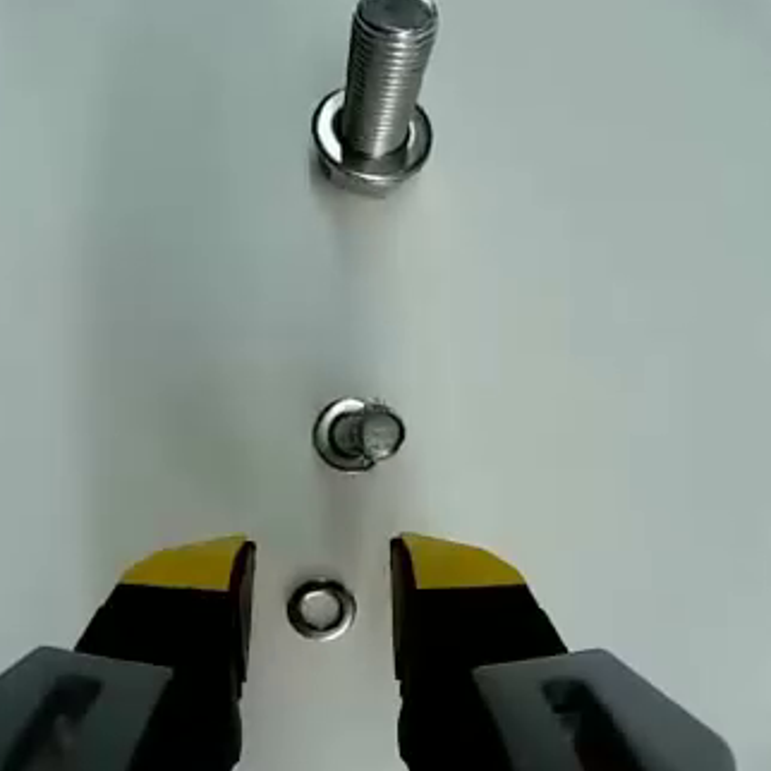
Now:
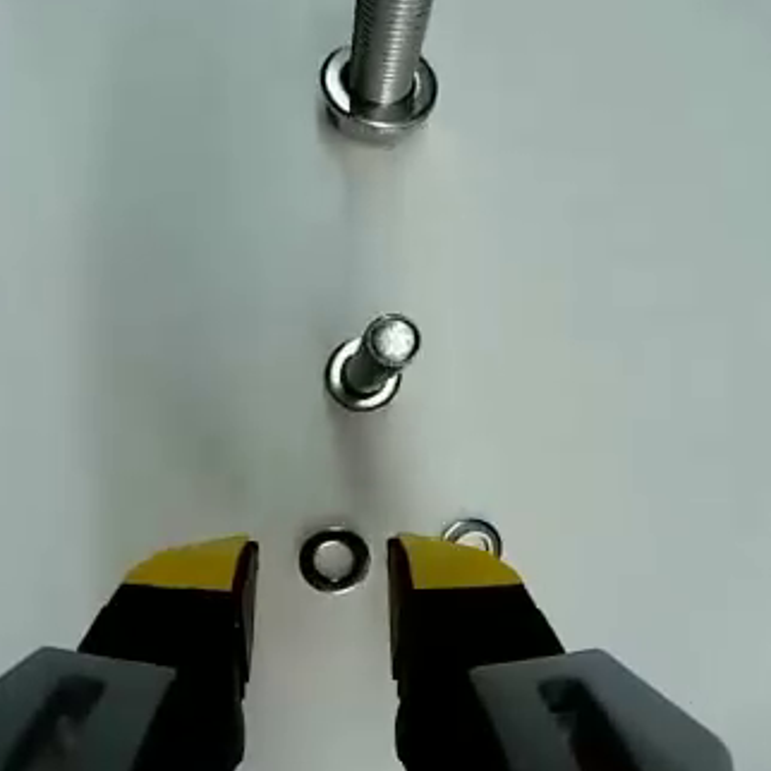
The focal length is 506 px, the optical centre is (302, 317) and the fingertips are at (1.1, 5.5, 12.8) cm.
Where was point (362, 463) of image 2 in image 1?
[349, 516]
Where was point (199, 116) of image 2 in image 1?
[190, 156]
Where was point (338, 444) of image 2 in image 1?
[326, 497]
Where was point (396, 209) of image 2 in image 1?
[389, 259]
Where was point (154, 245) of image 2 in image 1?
[144, 285]
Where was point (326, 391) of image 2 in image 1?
[314, 448]
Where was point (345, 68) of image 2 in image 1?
[338, 115]
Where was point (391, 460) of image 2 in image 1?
[382, 503]
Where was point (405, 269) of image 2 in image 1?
[400, 318]
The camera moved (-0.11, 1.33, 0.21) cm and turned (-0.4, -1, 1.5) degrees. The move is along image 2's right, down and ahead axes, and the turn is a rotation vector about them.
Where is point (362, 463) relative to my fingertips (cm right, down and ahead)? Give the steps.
In image 1: (349, 516)
Lens distortion: too large to triangulate
Estimated depth: about 13.7 cm
Right of the camera: about 1.7 cm
Down from the camera: about 4.1 cm
Offset = (right, down, depth) - fingertips = (1.7, 4.1, 13.7) - (1.1, 5.5, 12.8) = (0.6, -1.4, 0.9) cm
Between the fingers? maybe
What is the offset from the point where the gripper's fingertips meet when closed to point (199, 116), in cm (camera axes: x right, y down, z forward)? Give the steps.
In image 1: (190, 156)
Lens distortion: too large to triangulate
Estimated depth: about 16.3 cm
Right of the camera: about -3.5 cm
Down from the camera: about -7.0 cm
Offset = (right, down, depth) - fingertips = (-3.5, -7.0, 16.3) - (1.1, 5.5, 12.8) = (-4.6, -12.5, 3.5) cm
Between the fingers? no
